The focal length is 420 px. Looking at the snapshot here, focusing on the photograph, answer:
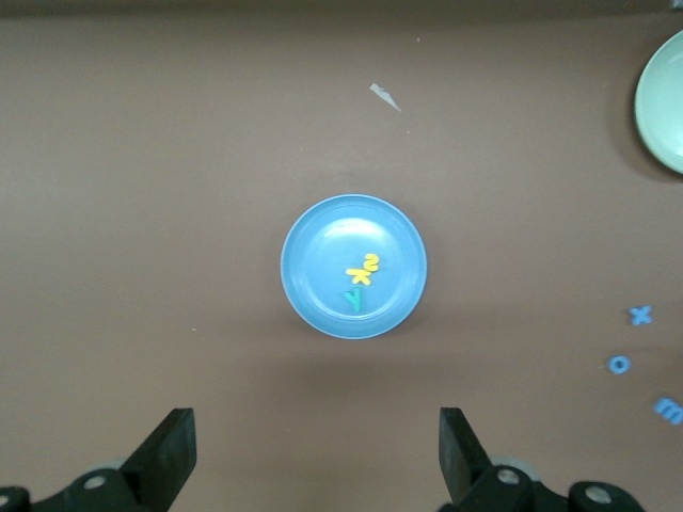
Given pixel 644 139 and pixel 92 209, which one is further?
pixel 92 209

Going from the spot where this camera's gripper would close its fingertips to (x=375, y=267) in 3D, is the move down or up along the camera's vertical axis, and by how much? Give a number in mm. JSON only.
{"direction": "up", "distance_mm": 53}

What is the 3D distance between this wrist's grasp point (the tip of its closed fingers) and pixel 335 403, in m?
0.458

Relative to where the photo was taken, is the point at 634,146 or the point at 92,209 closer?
the point at 634,146

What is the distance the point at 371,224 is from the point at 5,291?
55.4cm

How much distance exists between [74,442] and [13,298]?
235 millimetres

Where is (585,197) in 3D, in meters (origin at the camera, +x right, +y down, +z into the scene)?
(0.332, -0.087, 0.568)

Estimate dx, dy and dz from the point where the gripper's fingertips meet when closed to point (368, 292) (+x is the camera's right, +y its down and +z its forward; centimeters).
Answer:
(4.4, -1.7, 41.5)

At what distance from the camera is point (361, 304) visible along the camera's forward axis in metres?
0.580

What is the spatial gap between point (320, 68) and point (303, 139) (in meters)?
0.100

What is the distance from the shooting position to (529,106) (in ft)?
1.850

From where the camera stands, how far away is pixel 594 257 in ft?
1.874

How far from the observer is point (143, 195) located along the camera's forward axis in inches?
23.43

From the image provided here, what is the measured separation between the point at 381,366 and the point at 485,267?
203 mm

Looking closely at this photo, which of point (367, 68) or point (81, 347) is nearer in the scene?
point (367, 68)

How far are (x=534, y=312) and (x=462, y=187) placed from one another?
0.664 feet

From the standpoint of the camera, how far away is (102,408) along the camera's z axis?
615mm

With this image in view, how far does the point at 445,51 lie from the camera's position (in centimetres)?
56.5

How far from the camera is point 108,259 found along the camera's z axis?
0.603 meters

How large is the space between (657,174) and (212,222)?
2.043 ft

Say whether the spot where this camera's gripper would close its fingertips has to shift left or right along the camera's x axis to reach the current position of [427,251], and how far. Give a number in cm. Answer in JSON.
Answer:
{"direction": "right", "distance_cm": 12.6}

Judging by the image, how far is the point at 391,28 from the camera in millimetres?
566

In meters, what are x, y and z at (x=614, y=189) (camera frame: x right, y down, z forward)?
(0.371, -0.099, 0.565)

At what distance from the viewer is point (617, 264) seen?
0.570 meters

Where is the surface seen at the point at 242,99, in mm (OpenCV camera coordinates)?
(-144, -227, 581)
